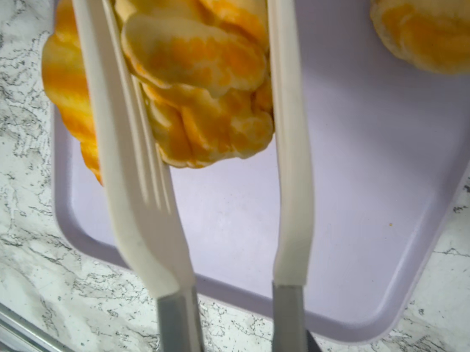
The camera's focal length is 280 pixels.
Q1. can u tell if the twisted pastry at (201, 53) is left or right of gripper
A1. Left

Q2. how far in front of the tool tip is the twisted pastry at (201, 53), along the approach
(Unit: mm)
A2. 21 mm

